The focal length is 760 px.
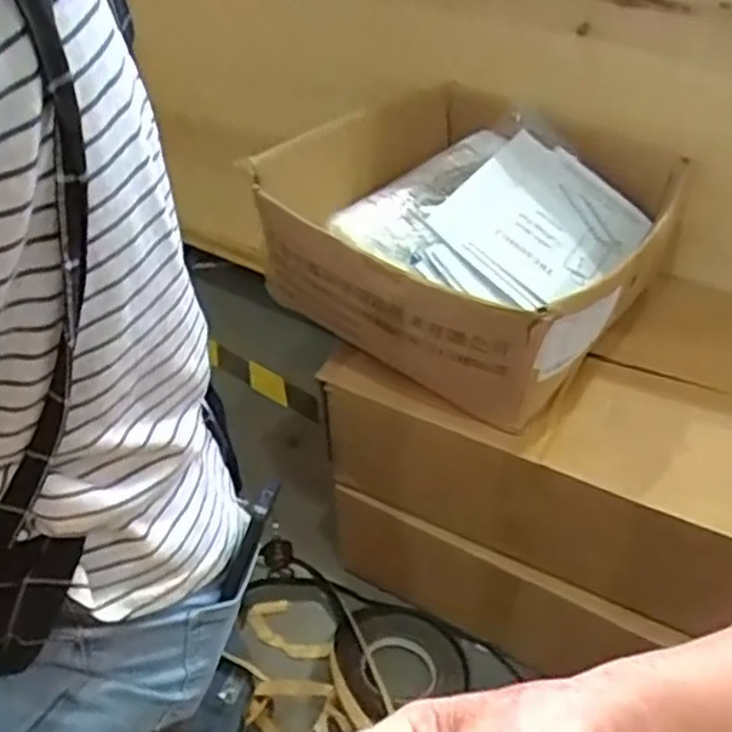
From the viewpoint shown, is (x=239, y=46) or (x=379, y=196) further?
(x=239, y=46)

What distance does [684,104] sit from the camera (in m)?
0.771

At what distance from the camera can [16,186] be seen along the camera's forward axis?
0.287 metres

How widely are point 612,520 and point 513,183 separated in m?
0.361

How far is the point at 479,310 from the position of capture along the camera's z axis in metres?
0.643

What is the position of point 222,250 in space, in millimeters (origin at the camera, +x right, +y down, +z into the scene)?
(-276, -223, 1467)

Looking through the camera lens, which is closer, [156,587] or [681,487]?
[156,587]

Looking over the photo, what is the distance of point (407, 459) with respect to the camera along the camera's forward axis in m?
0.816

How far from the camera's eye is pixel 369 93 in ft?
4.038

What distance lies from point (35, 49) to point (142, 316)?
14.4cm

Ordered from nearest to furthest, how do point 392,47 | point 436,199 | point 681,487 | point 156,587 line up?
point 156,587 < point 681,487 < point 436,199 < point 392,47

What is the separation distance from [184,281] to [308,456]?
0.782 meters

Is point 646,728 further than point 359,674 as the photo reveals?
No

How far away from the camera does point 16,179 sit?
286 mm

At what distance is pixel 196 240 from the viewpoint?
1465mm

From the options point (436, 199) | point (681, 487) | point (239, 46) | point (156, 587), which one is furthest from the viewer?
point (239, 46)

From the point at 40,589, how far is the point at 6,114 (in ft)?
0.896

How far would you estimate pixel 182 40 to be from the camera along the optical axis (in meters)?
1.299

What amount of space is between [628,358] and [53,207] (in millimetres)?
662

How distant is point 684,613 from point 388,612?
34.8 centimetres

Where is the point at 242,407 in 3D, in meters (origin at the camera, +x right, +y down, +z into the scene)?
(-0.209, 0.071, 1.296)

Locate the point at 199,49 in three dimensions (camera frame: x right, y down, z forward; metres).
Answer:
(-0.285, -0.542, 1.305)

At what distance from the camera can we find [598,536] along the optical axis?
0.741m
